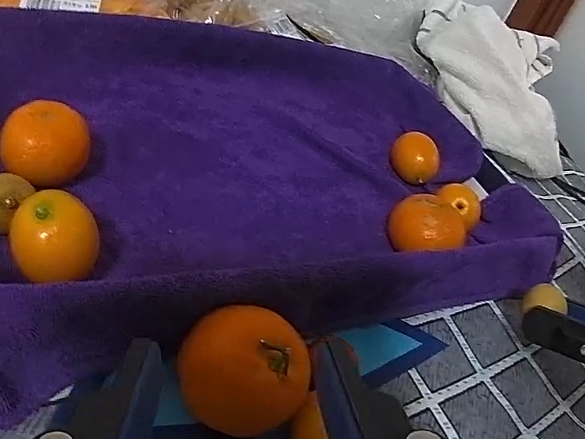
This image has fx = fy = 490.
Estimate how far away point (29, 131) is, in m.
0.18
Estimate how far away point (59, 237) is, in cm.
14.8
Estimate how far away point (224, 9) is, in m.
0.34
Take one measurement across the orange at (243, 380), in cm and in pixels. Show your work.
Physical size ≈ 4.1 cm
Endpoints: (243, 305), (243, 437)
Size in pixels = 437 - 305 = 132 px
